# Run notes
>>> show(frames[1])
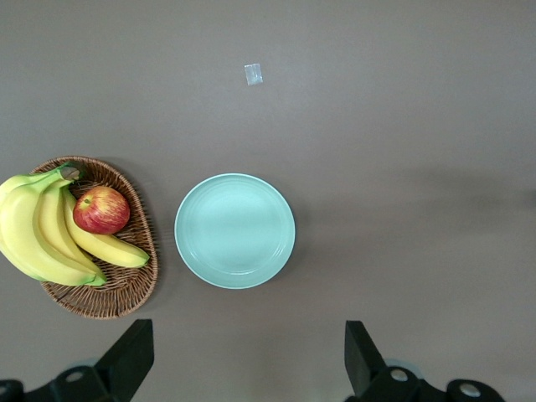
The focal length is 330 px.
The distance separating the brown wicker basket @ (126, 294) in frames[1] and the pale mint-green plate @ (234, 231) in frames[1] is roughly 22.1 centimetres.
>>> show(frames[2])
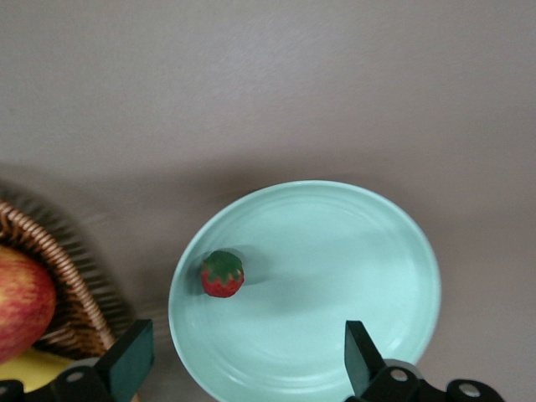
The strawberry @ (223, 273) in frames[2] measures 3.1 centimetres across.
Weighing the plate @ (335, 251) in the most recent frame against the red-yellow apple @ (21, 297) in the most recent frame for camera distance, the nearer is the red-yellow apple.
